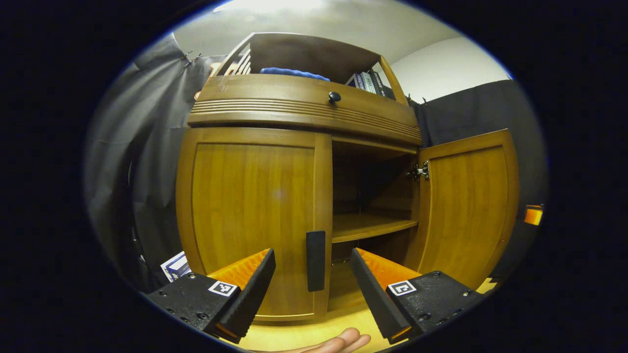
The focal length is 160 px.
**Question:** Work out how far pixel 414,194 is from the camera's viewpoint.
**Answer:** 0.363 meters

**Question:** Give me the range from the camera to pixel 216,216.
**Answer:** 0.201 meters

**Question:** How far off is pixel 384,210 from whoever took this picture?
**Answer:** 0.477 meters

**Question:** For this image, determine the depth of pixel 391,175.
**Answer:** 0.456 meters

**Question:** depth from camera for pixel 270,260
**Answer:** 0.134 meters

